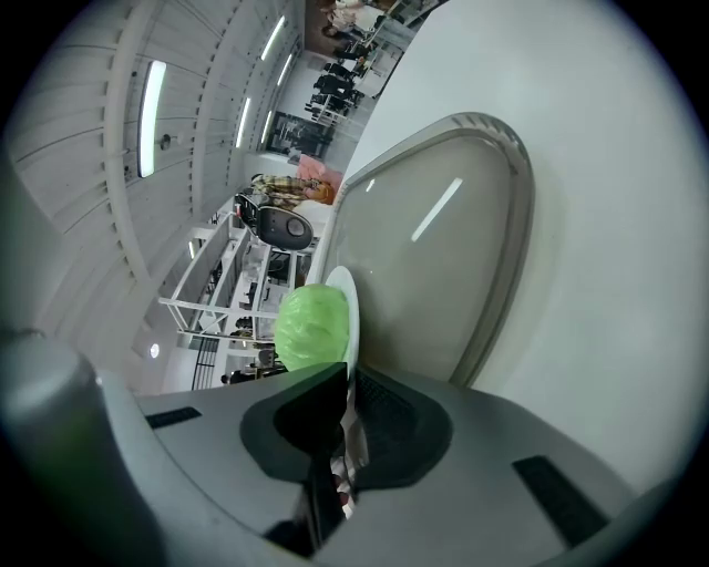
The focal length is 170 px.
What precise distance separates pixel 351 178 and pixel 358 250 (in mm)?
117

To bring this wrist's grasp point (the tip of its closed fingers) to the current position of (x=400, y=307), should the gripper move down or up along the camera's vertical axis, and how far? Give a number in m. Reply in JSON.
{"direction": "up", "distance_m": 0.036}

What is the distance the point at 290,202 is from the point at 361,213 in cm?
127.0

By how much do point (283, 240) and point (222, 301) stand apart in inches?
44.51

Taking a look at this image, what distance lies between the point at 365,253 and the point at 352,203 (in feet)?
0.282

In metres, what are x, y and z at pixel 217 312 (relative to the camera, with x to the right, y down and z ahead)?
(-1.406, 0.331, 1.451)

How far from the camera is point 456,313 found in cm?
6.9

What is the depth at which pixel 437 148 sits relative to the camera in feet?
0.274

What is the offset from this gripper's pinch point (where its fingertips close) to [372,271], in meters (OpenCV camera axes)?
(0.024, -0.061, 0.035)

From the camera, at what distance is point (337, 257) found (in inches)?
8.98

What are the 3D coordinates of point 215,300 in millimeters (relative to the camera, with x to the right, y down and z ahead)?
(-1359, 193, 1380)

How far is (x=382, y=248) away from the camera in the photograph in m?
0.132

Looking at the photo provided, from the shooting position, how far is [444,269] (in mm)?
78

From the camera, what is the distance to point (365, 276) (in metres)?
0.152

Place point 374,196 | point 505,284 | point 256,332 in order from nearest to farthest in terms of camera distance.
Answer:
point 505,284
point 374,196
point 256,332

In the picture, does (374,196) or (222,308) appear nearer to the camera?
(374,196)

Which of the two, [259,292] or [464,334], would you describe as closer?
[464,334]

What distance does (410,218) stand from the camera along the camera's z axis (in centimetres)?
10.5

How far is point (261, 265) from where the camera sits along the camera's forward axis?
7.134 ft

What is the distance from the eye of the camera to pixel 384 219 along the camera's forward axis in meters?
0.133

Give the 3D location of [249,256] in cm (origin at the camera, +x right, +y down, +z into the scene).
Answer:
(-146.0, -35.4, 214.8)

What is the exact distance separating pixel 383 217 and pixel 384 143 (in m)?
0.104

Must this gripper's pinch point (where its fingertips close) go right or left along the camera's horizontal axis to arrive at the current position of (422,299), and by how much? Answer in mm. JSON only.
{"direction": "right", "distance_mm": 46}

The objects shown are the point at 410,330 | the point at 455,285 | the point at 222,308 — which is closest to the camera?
the point at 455,285

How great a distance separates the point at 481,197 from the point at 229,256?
2469 mm

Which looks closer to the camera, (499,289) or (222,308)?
(499,289)

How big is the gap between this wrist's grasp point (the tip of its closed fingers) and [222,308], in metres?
1.832
